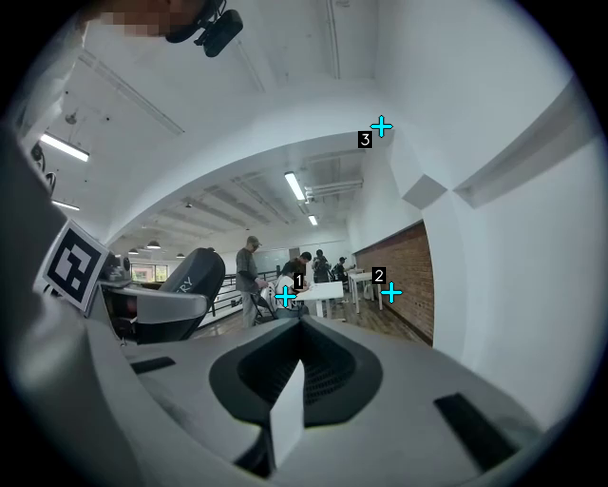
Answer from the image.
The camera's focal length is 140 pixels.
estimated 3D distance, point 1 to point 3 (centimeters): 214
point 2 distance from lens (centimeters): 206
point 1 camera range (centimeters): 189
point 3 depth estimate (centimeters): 89
